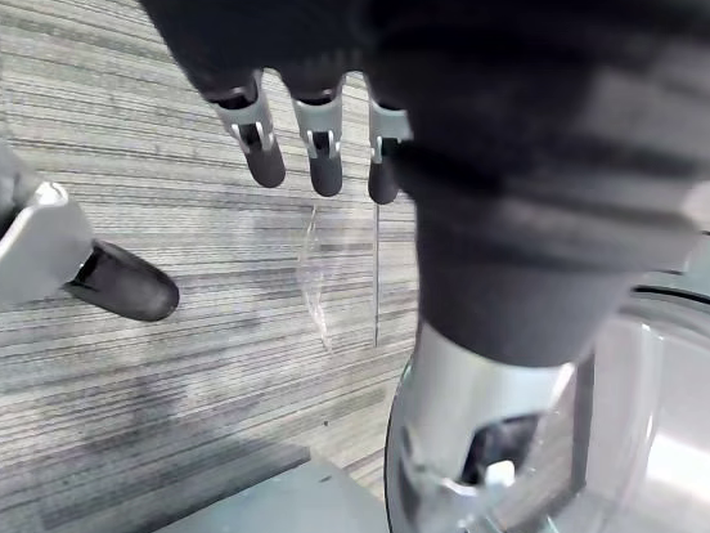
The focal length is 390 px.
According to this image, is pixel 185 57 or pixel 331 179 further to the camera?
pixel 331 179

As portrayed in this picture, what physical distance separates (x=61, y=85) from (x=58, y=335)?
10.01 inches

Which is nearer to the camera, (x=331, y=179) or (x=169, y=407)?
(x=331, y=179)

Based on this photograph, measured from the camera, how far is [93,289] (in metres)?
0.397

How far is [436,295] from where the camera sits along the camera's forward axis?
0.071 meters

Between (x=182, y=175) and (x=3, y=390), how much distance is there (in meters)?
0.279

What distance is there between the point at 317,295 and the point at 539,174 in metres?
0.563

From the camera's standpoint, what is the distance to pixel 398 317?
72.3cm

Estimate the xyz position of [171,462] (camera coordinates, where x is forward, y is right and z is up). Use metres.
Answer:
(0.494, -0.226, -0.243)

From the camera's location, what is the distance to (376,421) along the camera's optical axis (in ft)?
2.336

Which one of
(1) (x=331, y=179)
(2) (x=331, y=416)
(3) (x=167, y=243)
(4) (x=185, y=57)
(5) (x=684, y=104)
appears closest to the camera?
(5) (x=684, y=104)

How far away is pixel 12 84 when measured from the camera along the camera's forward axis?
1.249ft

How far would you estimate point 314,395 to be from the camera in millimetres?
621

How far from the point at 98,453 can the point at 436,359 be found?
0.514 metres

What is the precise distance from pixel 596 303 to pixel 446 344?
1.02 inches

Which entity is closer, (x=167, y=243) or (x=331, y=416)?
(x=167, y=243)

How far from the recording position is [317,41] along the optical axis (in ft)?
0.206

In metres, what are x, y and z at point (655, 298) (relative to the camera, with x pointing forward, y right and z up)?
(0.260, 0.209, -0.022)

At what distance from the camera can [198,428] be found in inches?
20.14

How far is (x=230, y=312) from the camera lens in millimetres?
524

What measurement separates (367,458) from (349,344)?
226mm

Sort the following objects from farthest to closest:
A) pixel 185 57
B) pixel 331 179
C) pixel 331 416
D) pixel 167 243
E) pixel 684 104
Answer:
pixel 331 416
pixel 167 243
pixel 331 179
pixel 185 57
pixel 684 104

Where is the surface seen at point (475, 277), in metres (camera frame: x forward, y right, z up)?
(0.063, 0.020, -0.002)
